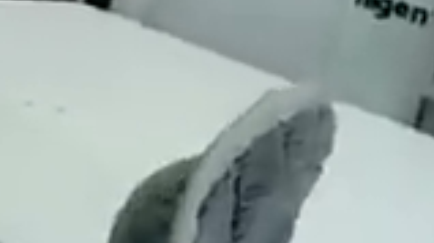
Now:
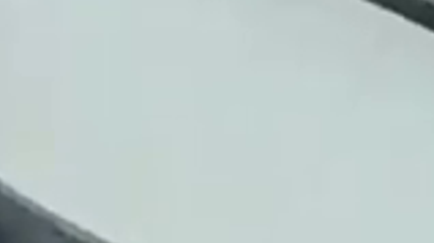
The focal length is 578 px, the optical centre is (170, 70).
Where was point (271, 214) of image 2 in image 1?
out of view
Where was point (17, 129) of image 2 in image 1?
out of view
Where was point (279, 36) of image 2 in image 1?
out of view
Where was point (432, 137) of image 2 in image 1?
out of view
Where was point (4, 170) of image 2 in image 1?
out of view
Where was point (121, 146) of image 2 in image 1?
out of view
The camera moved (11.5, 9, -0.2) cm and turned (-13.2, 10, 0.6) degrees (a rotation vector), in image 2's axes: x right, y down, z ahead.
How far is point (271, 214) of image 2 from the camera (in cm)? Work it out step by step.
Match in image 1: out of view, so can't triangulate
Depth by eye ≈ 30.1 cm
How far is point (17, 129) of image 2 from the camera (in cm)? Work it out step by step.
Match in image 1: out of view, so can't triangulate
Depth by eye ≈ 30.1 cm
